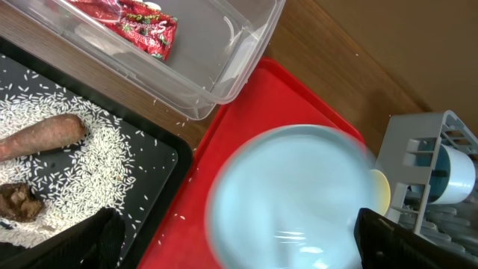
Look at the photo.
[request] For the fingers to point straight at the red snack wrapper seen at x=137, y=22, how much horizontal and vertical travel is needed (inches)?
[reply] 4.9 to the left and 2.6 up
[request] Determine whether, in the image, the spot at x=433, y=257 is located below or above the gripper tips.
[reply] below
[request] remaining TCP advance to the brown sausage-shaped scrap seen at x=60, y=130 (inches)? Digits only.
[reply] 6.0
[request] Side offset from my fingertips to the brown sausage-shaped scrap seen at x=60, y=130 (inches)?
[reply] 7.2 to the left
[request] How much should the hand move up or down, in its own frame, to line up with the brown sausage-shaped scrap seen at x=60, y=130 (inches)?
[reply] 1.3 down
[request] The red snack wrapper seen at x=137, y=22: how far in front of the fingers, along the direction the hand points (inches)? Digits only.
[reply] 9.9
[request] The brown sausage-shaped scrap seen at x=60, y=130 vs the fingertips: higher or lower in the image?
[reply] higher
